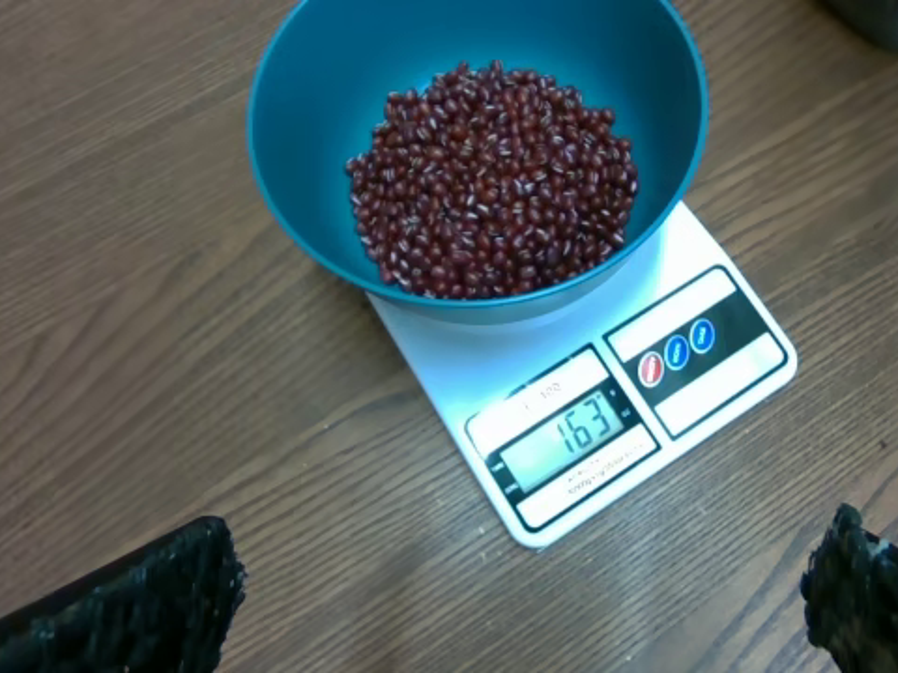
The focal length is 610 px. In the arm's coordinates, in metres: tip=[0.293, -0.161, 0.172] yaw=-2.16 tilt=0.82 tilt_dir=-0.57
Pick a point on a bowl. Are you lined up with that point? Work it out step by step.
Bowl: pixel (356, 49)
Where the gripper would land if lowered straight down: (540, 562)
Offset right in the image ~ -0.081 m
Offset up in the image ~ 0.207 m
Image right, in the arm's axes = (cos(yaw), sin(yaw)) = (cos(-2.16), sin(-2.16)) = (-0.556, -0.831)
Image up, in the arm's axes = (-sin(yaw), cos(yaw)) = (0.831, -0.556)
Move = offset right * image right + offset up * image up = -0.081 * (-0.556, -0.831) + 0.207 * (0.831, -0.556) = (0.217, -0.048) m
New position = tip + move = (0.293, -0.161) + (0.217, -0.048) = (0.510, -0.209) m
Distance to move = sqrt(0.217**2 + (-0.048)**2) = 0.222 m
Lined up (within 0.02 m)? 0.222 >= 0.02, so no
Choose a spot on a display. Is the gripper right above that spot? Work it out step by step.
Display: pixel (584, 427)
Where the gripper would land if lowered straight down: (540, 562)
Offset right in the image ~ 0.019 m
Offset up in the image ~ 0.056 m
Image right, in the arm's axes = (cos(yaw), sin(yaw)) = (cos(-2.16), sin(-2.16)) = (-0.556, -0.831)
Image up, in the arm's axes = (-sin(yaw), cos(yaw)) = (0.831, -0.556)
Move = offset right * image right + offset up * image up = 0.019 * (-0.556, -0.831) + 0.056 * (0.831, -0.556) = (0.036, -0.047) m
New position = tip + move = (0.293, -0.161) + (0.036, -0.047) = (0.329, -0.208) m
Distance to move = sqrt(0.036**2 + (-0.047)**2) = 0.059 m
Lined up (within 0.02 m)? 0.059 >= 0.02, so no
